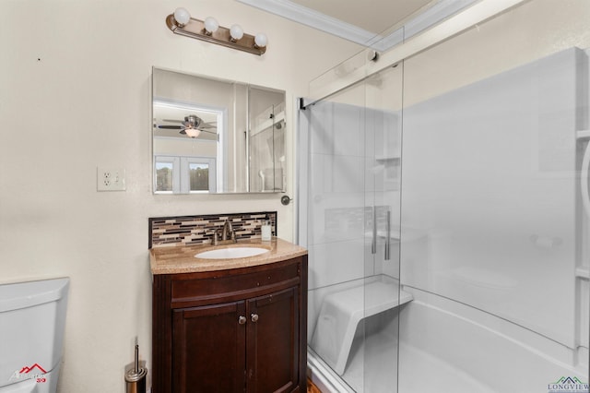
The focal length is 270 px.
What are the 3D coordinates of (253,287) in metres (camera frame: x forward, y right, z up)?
(1.23, -0.19, -0.42)

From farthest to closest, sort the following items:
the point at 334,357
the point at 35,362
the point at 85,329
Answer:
1. the point at 334,357
2. the point at 85,329
3. the point at 35,362

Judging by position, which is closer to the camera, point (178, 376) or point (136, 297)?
point (178, 376)

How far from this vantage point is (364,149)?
1562 mm

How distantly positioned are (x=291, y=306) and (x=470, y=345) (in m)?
1.08

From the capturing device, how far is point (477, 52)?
4.47ft

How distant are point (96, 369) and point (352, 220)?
1.54 m

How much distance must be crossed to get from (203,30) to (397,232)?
1.58 m

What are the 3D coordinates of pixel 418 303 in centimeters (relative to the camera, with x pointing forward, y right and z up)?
(180, 82, -71)

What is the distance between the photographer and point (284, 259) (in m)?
1.33

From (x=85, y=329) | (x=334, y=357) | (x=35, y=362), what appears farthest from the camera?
(x=334, y=357)

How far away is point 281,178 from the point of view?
181 cm

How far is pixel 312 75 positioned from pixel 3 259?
199 cm

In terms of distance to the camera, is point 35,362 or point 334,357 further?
point 334,357

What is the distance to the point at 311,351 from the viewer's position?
173 cm

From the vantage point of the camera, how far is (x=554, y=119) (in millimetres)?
1188

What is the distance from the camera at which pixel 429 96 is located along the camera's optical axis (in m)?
1.72

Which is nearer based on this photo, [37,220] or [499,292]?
[37,220]

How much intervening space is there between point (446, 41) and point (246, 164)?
1.18 meters

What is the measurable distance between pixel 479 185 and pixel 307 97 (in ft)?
4.05

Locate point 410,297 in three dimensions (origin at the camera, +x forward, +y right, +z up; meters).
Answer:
(1.80, 0.77, -0.67)

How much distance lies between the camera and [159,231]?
1449mm

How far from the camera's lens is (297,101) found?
1889 mm
